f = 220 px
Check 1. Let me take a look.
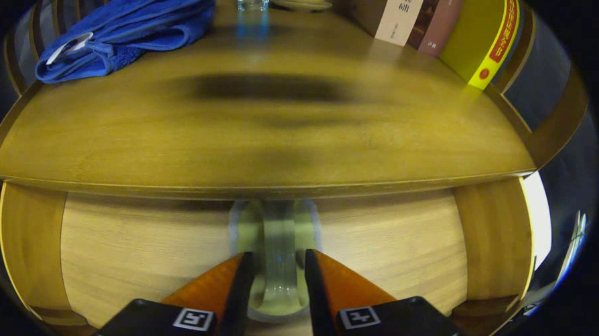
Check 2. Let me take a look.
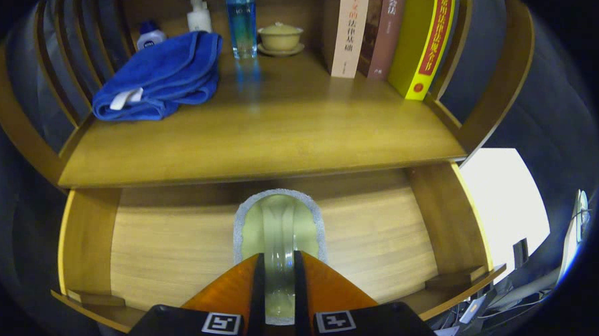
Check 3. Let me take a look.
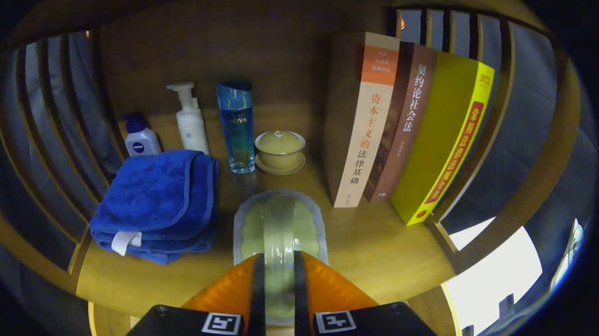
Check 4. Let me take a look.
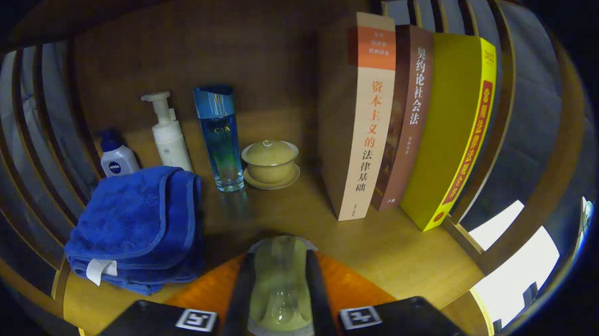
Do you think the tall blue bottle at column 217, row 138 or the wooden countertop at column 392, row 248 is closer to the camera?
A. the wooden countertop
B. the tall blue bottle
A.
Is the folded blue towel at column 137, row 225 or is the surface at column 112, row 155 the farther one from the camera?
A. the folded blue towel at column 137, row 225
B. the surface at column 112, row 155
B.
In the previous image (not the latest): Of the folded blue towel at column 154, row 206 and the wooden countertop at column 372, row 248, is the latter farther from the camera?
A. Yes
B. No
A.
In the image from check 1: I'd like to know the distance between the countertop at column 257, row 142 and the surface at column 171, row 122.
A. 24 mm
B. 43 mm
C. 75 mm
B.
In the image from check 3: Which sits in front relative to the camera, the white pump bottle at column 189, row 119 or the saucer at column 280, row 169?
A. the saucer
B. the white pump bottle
B.
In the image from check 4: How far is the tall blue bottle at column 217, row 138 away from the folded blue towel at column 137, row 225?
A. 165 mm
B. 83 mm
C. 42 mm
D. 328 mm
A.
